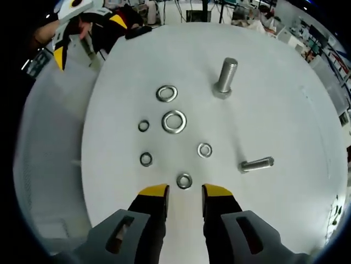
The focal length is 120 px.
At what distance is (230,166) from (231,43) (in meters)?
0.349

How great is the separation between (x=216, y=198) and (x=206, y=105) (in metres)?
0.131

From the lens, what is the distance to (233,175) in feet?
0.431

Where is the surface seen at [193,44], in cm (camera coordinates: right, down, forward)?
(3.6, -23.7, 24.0)

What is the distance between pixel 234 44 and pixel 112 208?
47.5cm

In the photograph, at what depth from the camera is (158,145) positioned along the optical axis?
0.151 meters

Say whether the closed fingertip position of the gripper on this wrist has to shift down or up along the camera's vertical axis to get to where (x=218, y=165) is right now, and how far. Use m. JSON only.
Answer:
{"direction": "up", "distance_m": 0.023}

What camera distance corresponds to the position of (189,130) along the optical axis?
0.156 meters

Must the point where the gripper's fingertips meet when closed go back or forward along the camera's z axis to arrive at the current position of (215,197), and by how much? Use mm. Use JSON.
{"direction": "back", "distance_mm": 47}

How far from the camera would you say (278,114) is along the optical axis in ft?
0.518

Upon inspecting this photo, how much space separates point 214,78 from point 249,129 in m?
0.110

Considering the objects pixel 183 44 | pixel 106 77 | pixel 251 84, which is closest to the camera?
pixel 251 84

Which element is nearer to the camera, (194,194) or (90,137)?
(194,194)

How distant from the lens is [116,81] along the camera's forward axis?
0.673ft

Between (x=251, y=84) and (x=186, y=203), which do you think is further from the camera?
(x=251, y=84)

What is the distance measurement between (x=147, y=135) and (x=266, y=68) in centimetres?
32.9

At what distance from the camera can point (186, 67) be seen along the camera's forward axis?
8.01 inches

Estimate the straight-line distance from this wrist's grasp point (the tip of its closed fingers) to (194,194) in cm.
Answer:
1.8

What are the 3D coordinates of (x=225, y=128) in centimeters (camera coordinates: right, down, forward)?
(6.4, -0.9, 15.5)

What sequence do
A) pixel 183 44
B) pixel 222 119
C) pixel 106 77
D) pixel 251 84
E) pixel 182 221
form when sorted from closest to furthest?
pixel 182 221
pixel 222 119
pixel 251 84
pixel 106 77
pixel 183 44

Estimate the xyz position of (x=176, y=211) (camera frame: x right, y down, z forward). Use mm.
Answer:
(-4, 93, 121)

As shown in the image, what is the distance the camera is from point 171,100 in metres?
0.175

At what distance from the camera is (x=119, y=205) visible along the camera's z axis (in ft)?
0.405

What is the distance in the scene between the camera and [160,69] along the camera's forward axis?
20.5 cm

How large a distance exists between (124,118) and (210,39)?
326 millimetres

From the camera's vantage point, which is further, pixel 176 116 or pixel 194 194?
pixel 176 116

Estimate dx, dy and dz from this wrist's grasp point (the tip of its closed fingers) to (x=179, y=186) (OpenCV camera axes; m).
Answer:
(-0.005, 0.001, 0.006)
